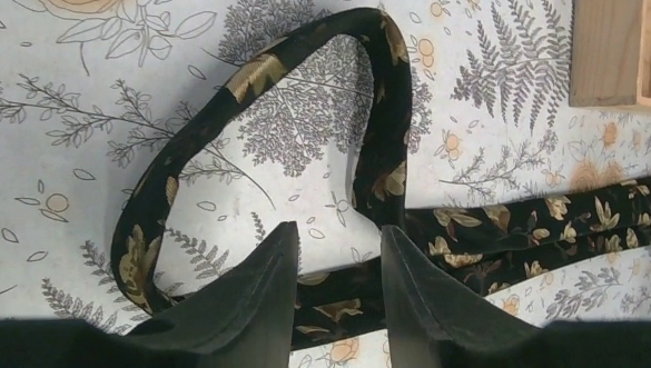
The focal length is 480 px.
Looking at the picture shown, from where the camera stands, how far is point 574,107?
13.85 inches

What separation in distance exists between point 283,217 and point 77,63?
11.0cm

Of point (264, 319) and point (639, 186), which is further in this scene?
point (639, 186)

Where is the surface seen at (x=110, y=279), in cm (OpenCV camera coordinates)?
(-8.8, 3.9, 20.1)

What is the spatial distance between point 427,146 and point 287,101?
0.095 metres

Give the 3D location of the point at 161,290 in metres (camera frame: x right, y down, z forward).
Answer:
(-0.070, 0.046, 0.209)

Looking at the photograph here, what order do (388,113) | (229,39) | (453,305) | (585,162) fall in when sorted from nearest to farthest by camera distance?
(453,305), (229,39), (388,113), (585,162)

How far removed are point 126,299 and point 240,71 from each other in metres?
0.107

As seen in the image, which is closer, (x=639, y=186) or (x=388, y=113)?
(x=388, y=113)

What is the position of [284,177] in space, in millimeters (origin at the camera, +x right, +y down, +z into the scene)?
(-20, -3, 236)

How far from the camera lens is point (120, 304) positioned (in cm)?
20.4

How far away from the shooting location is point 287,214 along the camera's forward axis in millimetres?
239

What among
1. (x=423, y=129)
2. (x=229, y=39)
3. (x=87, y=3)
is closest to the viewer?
(x=87, y=3)

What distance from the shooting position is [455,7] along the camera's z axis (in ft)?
0.926

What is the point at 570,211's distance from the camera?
1.120ft

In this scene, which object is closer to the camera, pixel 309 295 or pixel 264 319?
pixel 264 319

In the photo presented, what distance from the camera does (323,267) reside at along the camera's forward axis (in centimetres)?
25.3

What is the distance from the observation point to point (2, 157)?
0.585 ft

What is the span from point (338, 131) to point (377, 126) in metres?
0.021

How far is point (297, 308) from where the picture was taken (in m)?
0.232

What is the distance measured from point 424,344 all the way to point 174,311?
0.042 meters

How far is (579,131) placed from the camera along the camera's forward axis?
1.178 ft
